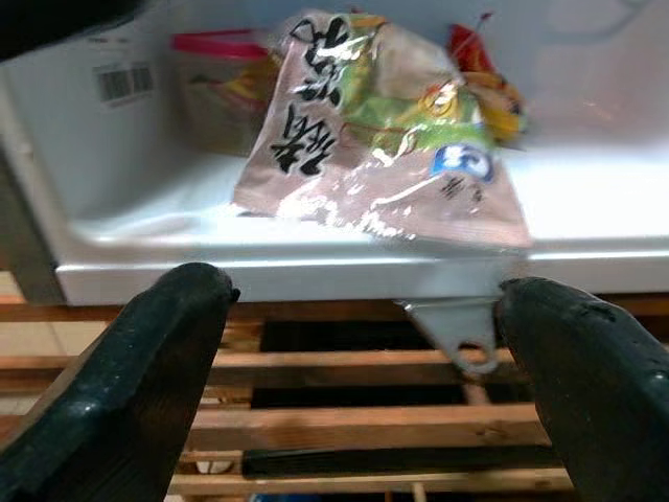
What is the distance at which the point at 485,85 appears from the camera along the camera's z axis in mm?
287

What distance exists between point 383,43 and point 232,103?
99 millimetres

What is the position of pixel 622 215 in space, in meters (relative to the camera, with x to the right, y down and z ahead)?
(0.144, -0.016, 0.209)

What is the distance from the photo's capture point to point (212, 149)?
0.884ft

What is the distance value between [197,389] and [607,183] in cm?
25.2

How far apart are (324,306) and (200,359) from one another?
0.107 metres

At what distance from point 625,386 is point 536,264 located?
0.438 feet

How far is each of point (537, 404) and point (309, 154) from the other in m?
0.143

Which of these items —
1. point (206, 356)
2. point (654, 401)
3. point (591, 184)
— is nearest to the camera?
point (654, 401)

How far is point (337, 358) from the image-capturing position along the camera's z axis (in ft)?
0.654

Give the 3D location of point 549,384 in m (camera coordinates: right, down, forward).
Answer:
(0.042, 0.027, 0.081)

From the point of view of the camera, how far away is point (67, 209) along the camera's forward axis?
0.193 m

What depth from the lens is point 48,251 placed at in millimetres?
184

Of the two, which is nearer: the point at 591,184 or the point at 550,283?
the point at 550,283

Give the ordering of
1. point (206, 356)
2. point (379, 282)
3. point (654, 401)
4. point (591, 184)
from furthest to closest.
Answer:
1. point (591, 184)
2. point (379, 282)
3. point (206, 356)
4. point (654, 401)

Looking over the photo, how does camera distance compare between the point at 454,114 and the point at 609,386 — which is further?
the point at 454,114

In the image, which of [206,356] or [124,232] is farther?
[124,232]

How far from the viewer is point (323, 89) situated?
0.191m

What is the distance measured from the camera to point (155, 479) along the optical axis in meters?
0.067

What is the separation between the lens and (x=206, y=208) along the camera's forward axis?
20.8cm

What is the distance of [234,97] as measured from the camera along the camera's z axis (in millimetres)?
245

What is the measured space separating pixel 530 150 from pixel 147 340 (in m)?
0.286

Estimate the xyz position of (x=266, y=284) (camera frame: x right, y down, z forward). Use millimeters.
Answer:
(-30, 16, 181)
